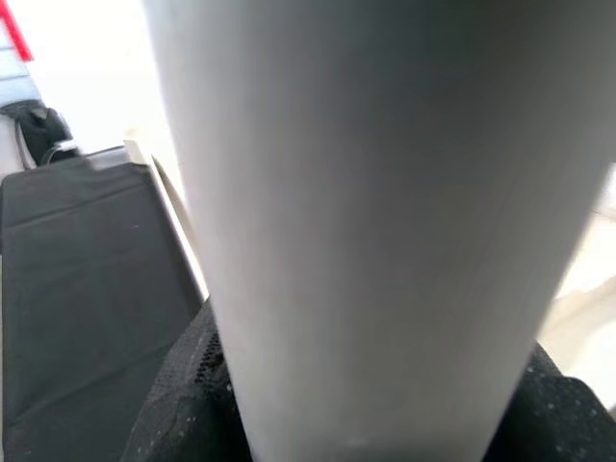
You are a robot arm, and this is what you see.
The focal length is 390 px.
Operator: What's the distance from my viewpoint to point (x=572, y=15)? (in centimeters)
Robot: 3.9 cm
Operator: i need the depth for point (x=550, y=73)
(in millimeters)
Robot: 40 mm
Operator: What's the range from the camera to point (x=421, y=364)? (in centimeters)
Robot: 5.6 cm
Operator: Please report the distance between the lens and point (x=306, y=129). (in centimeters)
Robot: 4.3 cm
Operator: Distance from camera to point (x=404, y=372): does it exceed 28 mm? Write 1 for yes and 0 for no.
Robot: 1
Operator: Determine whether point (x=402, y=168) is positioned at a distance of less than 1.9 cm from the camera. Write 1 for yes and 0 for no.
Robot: 0
